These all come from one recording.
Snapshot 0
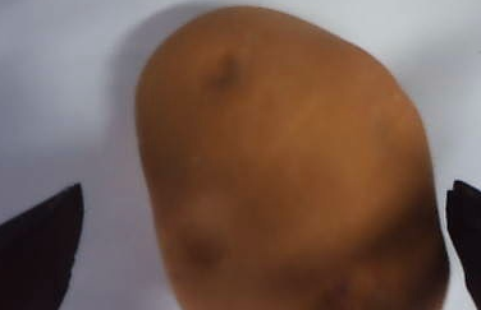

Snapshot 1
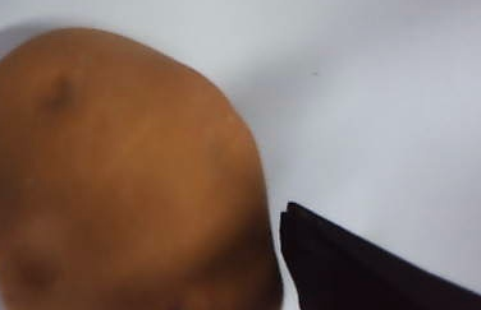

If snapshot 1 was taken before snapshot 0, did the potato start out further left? yes
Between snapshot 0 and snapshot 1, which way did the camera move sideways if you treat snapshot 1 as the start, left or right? left
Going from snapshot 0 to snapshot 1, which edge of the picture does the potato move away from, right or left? right
